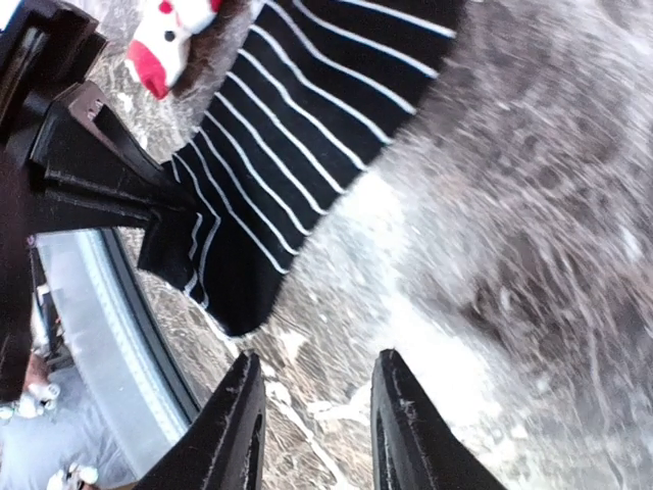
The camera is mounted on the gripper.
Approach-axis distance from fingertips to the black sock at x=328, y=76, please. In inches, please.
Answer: 2.8 in
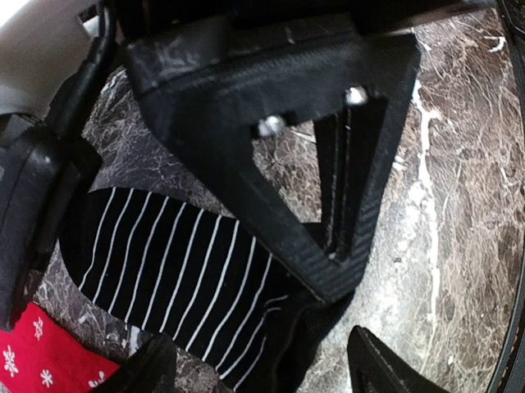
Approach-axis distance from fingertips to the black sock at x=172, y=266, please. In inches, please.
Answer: 2.3 in
